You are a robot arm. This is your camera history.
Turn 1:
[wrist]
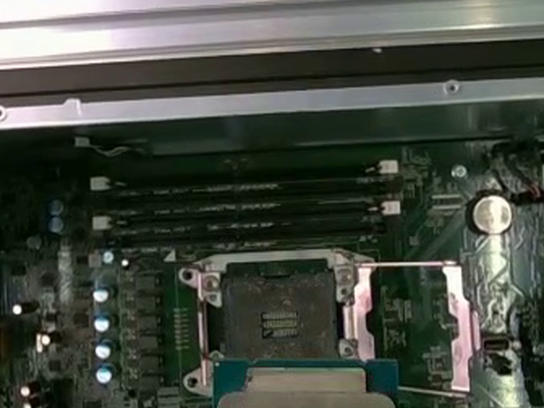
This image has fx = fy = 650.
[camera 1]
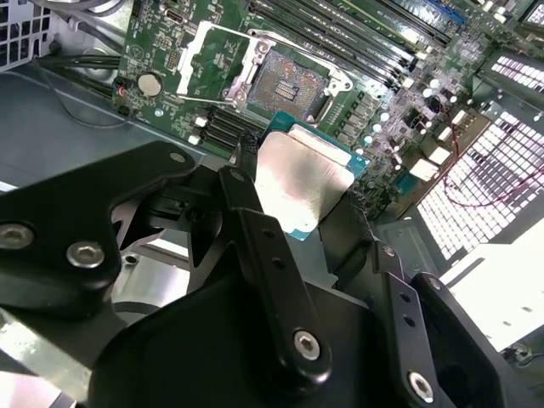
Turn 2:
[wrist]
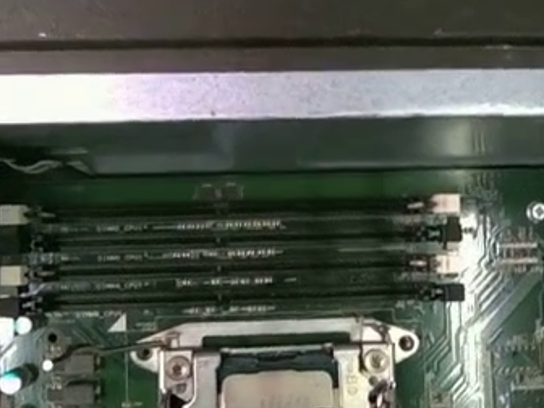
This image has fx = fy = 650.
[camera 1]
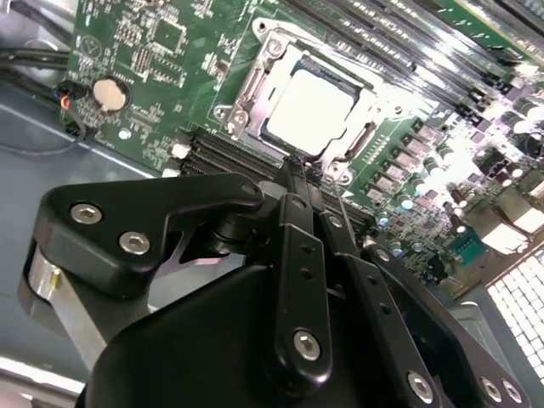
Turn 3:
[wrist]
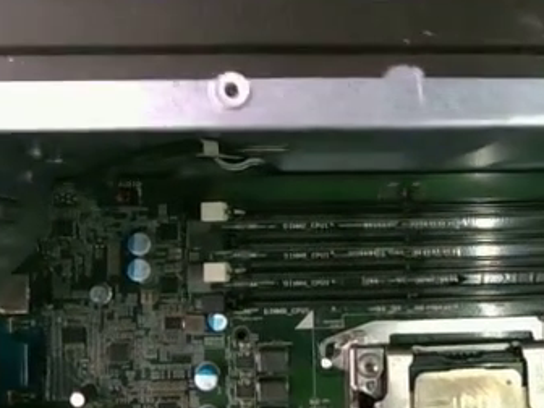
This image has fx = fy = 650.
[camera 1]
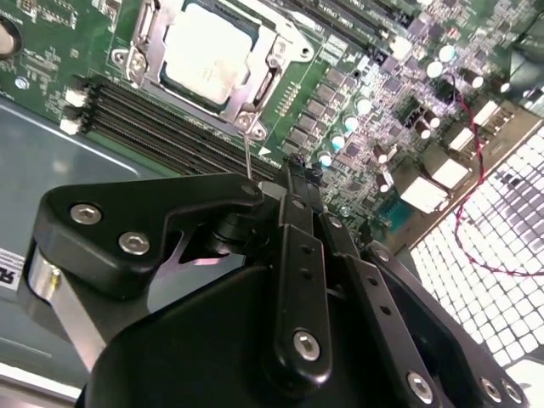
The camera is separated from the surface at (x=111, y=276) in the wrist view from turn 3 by 22.8 centimeters.
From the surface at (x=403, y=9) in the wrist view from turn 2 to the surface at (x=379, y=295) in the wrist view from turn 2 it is 16.0 centimeters.
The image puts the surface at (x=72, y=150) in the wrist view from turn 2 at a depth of 19.8 centimeters.
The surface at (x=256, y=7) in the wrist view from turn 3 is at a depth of 8.3 centimeters.
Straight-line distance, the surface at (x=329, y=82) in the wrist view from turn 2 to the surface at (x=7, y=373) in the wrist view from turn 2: 17.9 centimeters.
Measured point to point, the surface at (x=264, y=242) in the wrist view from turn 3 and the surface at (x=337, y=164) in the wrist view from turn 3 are 3.8 centimeters apart.
